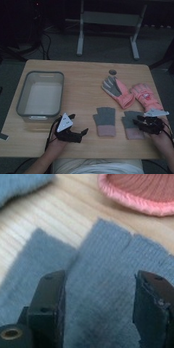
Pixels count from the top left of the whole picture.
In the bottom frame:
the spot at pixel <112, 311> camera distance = 11.9 cm
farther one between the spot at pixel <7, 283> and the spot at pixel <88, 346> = The spot at pixel <7, 283>
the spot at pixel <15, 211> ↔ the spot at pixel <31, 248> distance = 3.6 cm
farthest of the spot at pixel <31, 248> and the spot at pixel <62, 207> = The spot at pixel <62, 207>
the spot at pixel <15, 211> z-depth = 17.9 cm
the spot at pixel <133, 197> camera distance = 17.5 cm
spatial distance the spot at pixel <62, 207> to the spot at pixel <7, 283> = 6.9 cm
